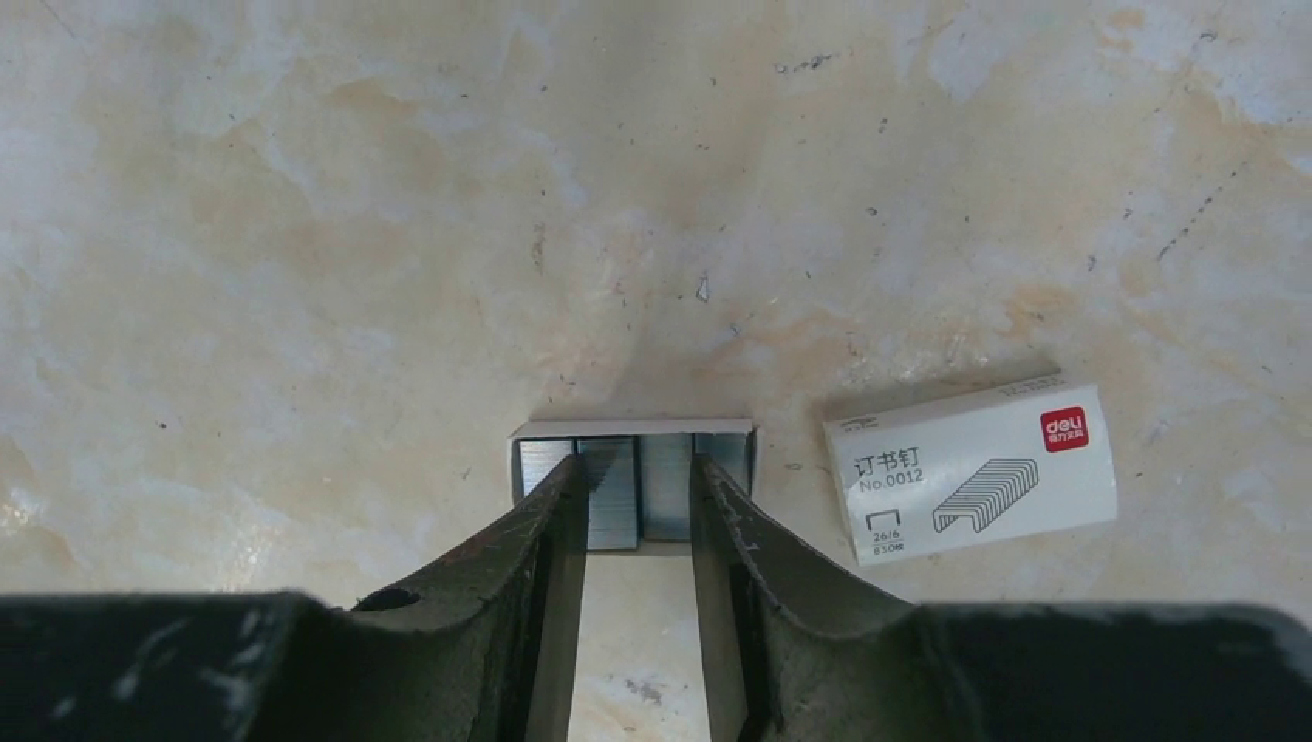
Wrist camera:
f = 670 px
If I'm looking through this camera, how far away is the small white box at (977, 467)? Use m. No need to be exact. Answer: 0.14 m from the camera.
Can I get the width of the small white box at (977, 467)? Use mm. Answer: The small white box at (977, 467): about 31 mm.
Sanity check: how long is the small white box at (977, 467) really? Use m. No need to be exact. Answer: Around 0.05 m long.
